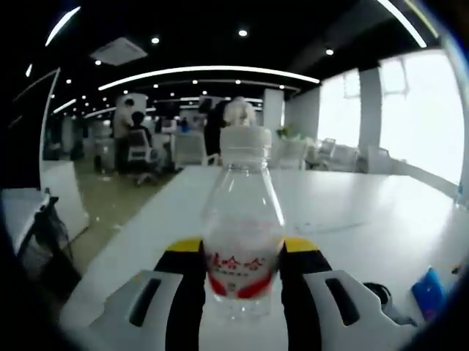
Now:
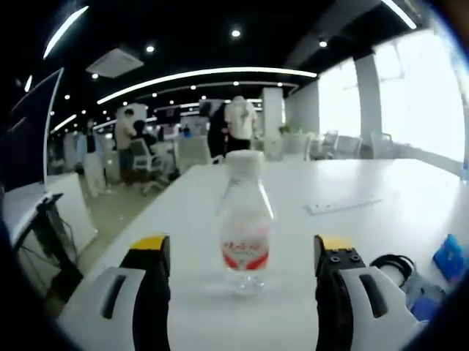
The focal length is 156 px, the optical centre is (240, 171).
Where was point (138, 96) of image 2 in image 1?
[139, 86]
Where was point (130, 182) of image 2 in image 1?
[124, 172]
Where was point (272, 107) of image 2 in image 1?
[272, 109]
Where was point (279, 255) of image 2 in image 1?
hidden
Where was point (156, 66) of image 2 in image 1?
[159, 58]
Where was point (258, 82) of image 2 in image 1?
[260, 82]
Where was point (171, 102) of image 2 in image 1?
[172, 94]
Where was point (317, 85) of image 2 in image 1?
[319, 91]
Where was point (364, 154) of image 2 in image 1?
[360, 166]
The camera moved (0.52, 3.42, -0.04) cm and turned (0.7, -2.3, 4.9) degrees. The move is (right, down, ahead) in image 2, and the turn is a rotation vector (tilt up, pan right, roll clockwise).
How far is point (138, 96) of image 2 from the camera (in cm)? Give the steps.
In image 1: (139, 86)
Lens distortion: too large to triangulate
Depth ≈ 406.9 cm
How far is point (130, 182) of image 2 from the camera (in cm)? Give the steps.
In image 1: (124, 172)
Lens distortion: too large to triangulate
Depth ≈ 261.6 cm
